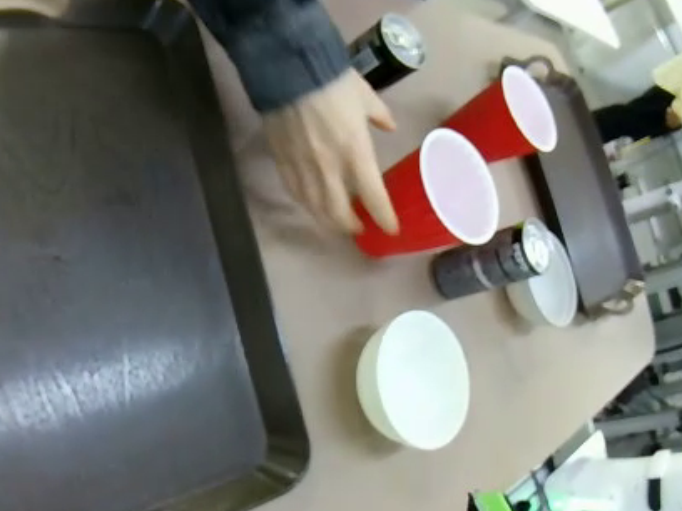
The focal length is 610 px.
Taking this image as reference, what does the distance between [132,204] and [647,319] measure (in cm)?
95.7

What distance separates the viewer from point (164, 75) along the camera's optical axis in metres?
0.456

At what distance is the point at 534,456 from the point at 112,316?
0.512 m

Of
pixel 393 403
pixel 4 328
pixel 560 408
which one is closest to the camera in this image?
pixel 4 328

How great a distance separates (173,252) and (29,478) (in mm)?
186

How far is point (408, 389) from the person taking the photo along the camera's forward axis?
50.2 centimetres

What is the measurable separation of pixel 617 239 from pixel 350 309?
2.103ft

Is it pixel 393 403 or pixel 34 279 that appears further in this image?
pixel 393 403

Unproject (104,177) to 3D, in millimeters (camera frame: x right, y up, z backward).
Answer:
(-164, 56, -400)

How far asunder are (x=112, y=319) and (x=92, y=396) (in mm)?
53

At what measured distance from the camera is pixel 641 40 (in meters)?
4.016

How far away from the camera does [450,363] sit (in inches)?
20.82

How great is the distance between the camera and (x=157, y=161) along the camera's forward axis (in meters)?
0.434

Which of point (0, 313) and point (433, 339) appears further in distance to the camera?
point (433, 339)

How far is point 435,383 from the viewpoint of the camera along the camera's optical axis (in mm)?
517

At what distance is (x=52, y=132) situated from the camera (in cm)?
37.9

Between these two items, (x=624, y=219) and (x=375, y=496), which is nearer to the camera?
(x=375, y=496)

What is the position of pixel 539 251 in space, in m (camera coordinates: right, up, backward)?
(0.186, 0.006, -0.549)

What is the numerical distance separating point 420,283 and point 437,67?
0.305 metres

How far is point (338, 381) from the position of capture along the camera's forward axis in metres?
0.499

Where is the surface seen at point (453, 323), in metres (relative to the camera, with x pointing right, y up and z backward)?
(0.118, -0.069, -0.621)

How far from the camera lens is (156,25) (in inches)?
17.93

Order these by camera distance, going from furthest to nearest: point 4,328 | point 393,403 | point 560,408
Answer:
point 560,408, point 393,403, point 4,328
